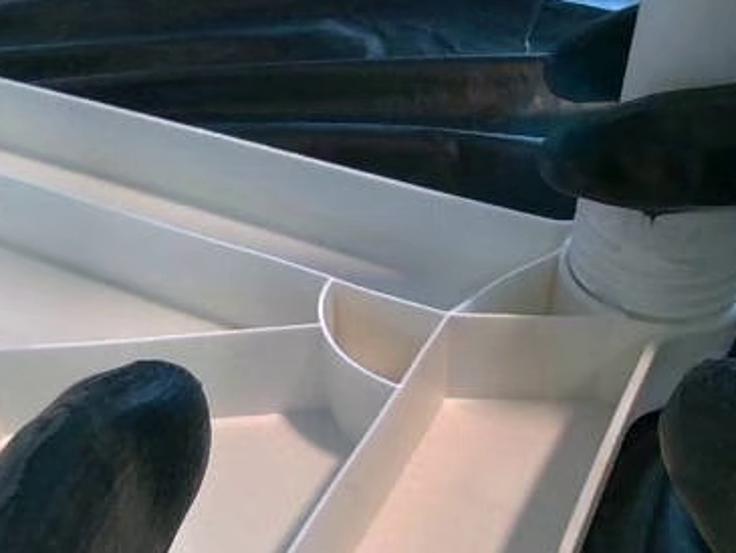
* **pixel (69, 455) z-depth:** 0.072 m
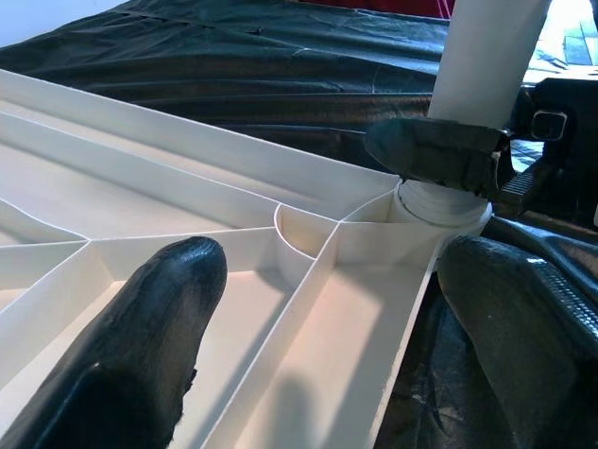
* **pixel (149, 325) z-depth:** 0.064 m
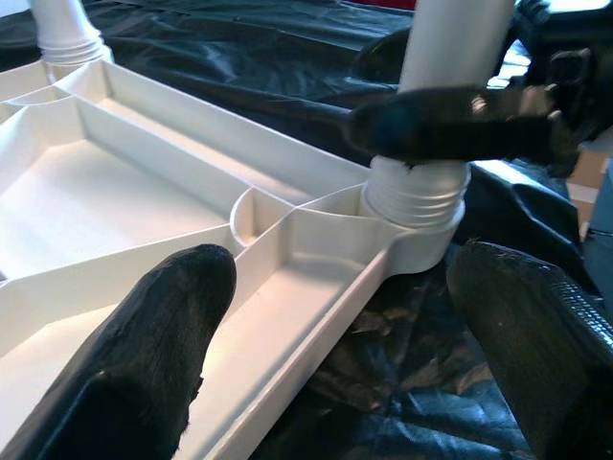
* **pixel (292, 235) z-depth:** 0.199 m
